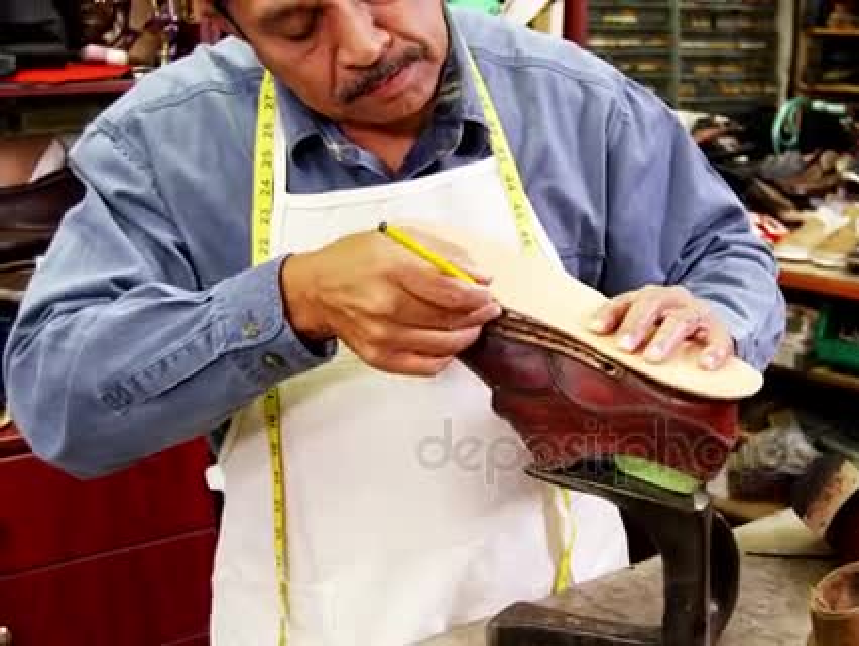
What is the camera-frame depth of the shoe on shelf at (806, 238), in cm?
325.6
